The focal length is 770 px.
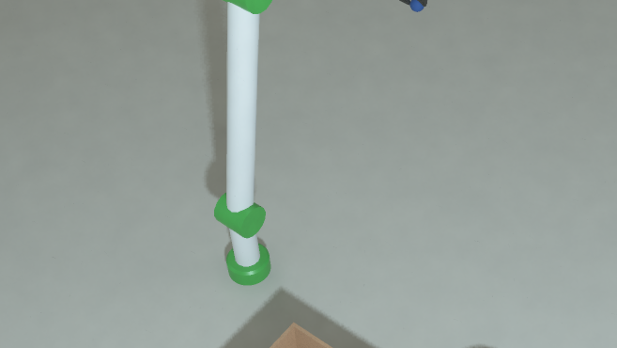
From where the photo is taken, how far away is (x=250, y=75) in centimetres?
104.9

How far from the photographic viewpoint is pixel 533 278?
4.142 feet

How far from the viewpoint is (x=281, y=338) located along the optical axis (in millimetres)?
1069

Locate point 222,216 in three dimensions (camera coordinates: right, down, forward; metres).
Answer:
(-0.134, 0.066, 1.201)

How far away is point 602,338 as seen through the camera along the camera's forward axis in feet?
3.858

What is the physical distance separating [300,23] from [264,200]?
1.899 feet

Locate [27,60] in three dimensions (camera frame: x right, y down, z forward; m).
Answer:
(-0.650, -0.262, 1.790)

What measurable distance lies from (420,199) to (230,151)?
0.429m

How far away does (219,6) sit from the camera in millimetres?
1910

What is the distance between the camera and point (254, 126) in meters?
1.108

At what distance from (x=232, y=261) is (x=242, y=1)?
482 millimetres

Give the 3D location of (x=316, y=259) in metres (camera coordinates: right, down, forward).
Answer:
(0.013, 0.145, 1.319)

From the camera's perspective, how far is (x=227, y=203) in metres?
1.188

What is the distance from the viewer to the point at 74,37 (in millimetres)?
1849

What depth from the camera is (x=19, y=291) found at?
4.293 ft
